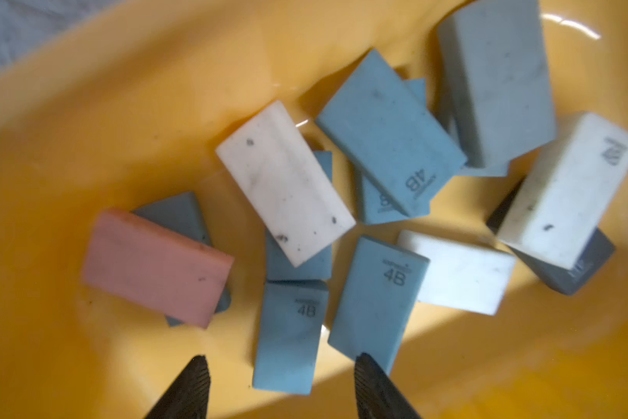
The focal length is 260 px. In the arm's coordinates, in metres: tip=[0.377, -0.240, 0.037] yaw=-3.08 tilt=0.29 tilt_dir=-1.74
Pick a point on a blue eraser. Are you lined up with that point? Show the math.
Blue eraser: pixel (296, 301)
Going straight down, the gripper lands at: (282, 353)
Gap right in the picture: about 0.005 m
Gap up in the picture: about 0.021 m
Picture right, in the arm's axes = (cos(yaw), sin(yaw)) = (cos(-3.08), sin(-3.08)) = (-0.998, -0.062)
Picture up, in the arm's axes = (-sin(yaw), cos(yaw)) = (0.062, -0.998)
Move = gap right * picture right + gap up * picture up = 0.005 * (-0.998, -0.062) + 0.021 * (0.062, -0.998) = (-0.004, -0.021) m
New position = tip + move = (0.377, -0.240) + (-0.004, -0.021) = (0.373, -0.261) m
Length of the move = sqrt((-0.004)^2 + (-0.021)^2) = 0.021 m
Lined up (within 0.02 m)? 0.021 >= 0.02, so no
